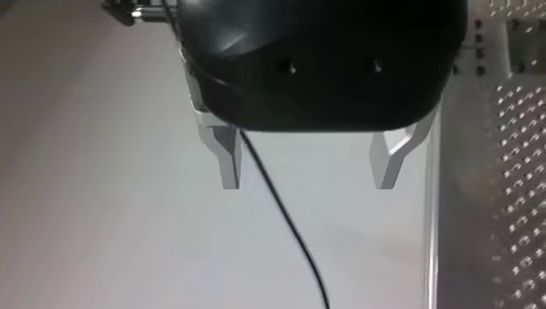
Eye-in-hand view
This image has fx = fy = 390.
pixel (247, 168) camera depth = 45.2 cm
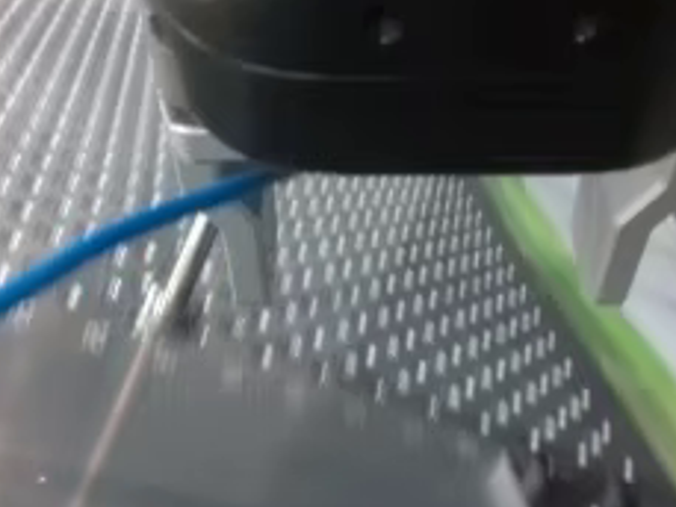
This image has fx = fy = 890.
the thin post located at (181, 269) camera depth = 26.7 cm
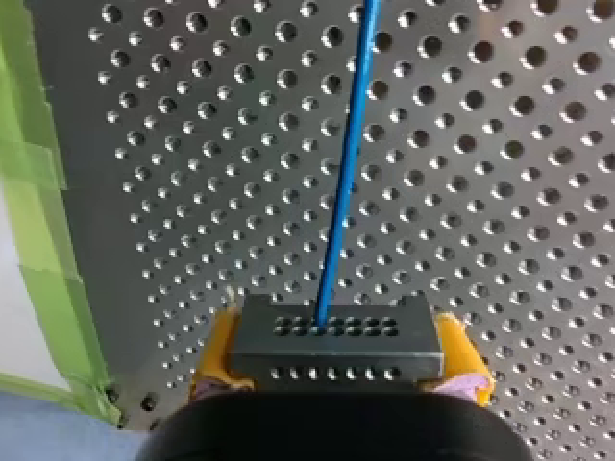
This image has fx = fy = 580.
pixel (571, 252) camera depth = 26.9 cm
